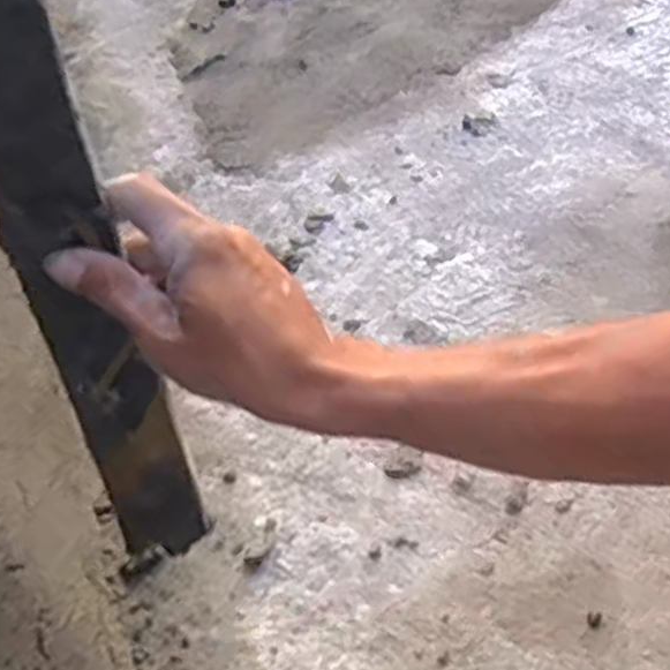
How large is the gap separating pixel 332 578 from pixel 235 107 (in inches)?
18.71

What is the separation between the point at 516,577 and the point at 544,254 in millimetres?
272

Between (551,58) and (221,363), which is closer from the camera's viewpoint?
(221,363)

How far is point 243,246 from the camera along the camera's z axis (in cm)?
41.5

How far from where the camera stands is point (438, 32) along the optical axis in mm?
910

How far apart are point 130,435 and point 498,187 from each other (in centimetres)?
41.4

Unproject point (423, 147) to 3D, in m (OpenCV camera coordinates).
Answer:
(0.083, -0.176, 0.808)

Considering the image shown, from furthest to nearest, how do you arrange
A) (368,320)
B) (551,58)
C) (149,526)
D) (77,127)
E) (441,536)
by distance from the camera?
(551,58) > (368,320) > (441,536) > (149,526) > (77,127)

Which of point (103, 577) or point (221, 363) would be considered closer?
point (221, 363)

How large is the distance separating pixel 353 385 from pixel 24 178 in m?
0.171

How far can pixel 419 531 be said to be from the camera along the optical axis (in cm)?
60.0

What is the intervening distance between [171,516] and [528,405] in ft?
0.741

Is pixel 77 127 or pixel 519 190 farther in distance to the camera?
pixel 519 190

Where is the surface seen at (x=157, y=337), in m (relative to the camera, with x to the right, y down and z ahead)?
(-0.076, -0.001, 0.408)

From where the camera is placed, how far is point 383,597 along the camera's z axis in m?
0.579

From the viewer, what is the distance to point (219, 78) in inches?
35.30

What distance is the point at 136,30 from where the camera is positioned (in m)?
0.967

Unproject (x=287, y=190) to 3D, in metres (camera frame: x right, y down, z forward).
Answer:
(-0.041, -0.131, 0.798)

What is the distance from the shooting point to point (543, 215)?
74.2 centimetres

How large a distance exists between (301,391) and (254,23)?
0.660m

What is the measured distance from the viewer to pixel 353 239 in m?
0.754

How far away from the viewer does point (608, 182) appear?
75.7 centimetres

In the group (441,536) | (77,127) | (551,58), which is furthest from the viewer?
(551,58)
